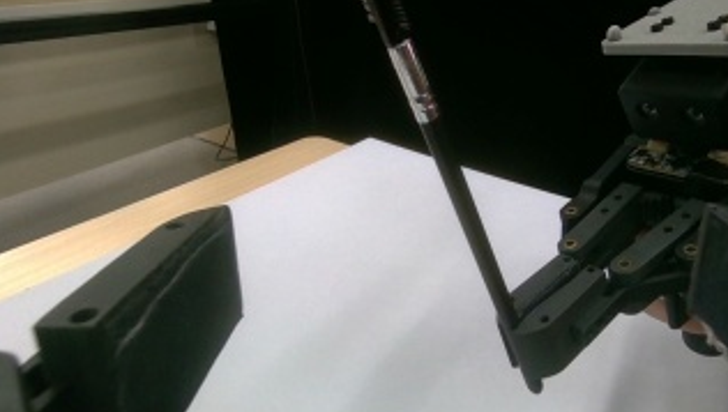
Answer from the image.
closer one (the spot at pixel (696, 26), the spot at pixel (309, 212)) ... the spot at pixel (696, 26)
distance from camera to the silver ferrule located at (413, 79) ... 114 mm
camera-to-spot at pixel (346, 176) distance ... 556 mm
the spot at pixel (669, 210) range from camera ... 189 mm
